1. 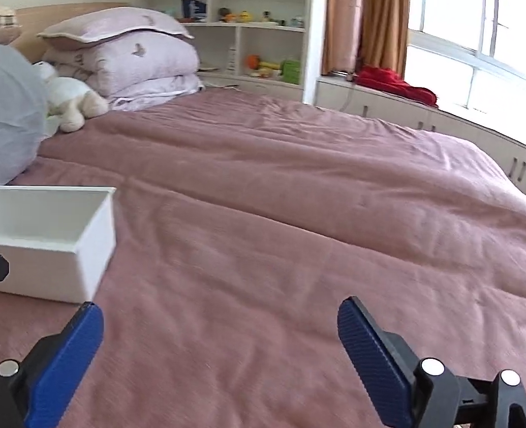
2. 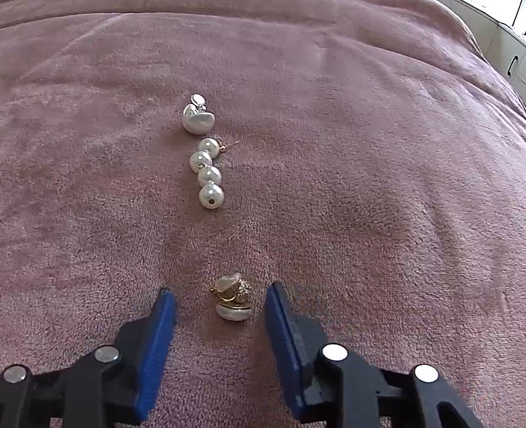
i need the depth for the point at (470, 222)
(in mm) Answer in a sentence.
Relative to the camera, the point at (470, 222) sits at a depth of 150mm.
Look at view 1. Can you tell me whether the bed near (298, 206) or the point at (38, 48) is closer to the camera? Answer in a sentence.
Of the bed near (298, 206) and the point at (38, 48), the one in front from the camera's view is the bed near (298, 206).
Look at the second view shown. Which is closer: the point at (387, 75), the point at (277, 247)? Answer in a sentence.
When the point at (387, 75) and the point at (277, 247) are compared by distance to the camera, the closer is the point at (277, 247).
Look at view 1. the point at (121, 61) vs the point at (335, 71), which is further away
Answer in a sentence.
Of the point at (121, 61) and the point at (335, 71), the more distant from the viewpoint is the point at (335, 71).
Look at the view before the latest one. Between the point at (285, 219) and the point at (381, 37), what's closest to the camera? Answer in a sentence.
Comparing the point at (285, 219) and the point at (381, 37), the smaller distance from the camera belongs to the point at (285, 219).
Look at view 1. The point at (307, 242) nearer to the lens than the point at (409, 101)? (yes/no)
yes
